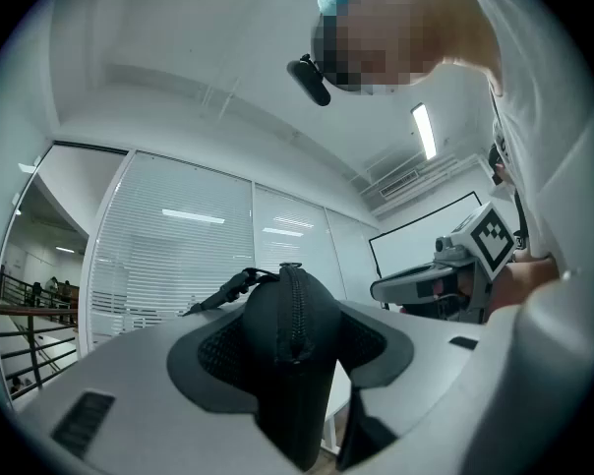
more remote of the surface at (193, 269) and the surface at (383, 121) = surface at (383, 121)
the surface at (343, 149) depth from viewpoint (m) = 2.31
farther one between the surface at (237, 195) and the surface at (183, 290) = surface at (237, 195)
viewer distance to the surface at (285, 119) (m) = 1.66
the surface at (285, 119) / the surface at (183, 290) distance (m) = 2.19
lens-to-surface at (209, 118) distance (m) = 1.27
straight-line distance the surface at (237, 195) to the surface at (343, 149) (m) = 2.09
